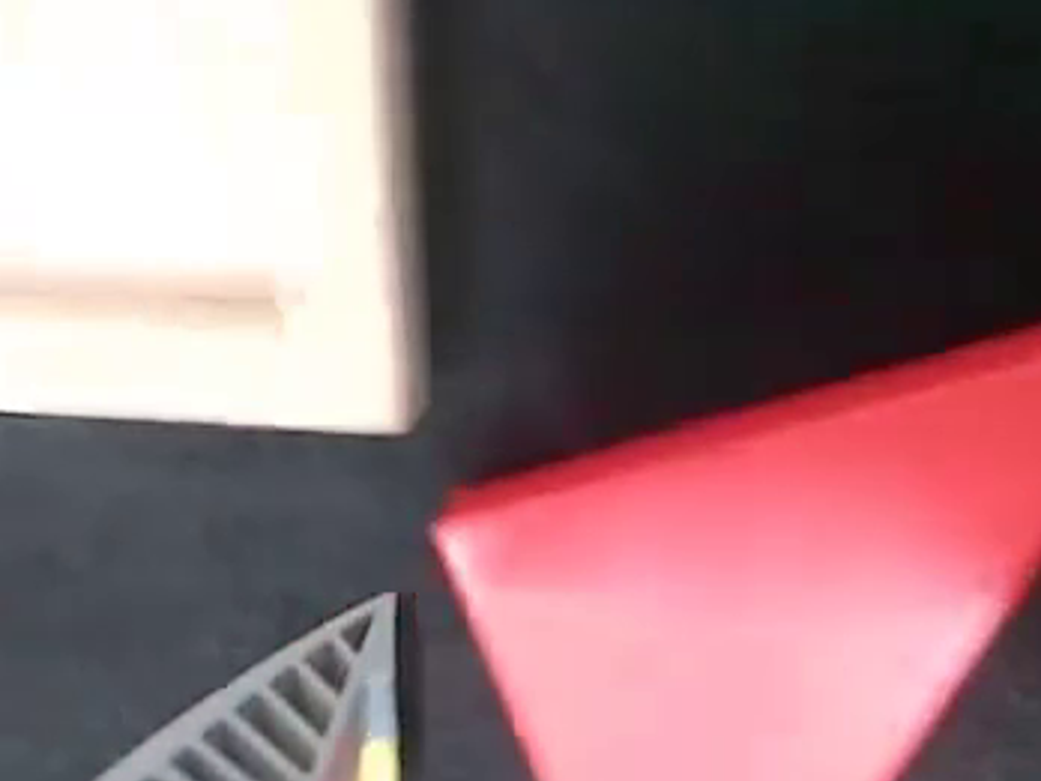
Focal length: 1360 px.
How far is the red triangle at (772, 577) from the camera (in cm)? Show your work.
True span ≈ 4.1 cm
Opposite edges: (593, 454), (951, 699)
Span in the image = √((951 - 593)² + (699 - 454)²) = 434 px
Depth = focal length × true span / span in the image = 1360 × 4.1 / 434 = 12.8 cm
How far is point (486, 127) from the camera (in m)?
0.124
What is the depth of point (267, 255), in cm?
13.2
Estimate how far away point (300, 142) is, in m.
0.120
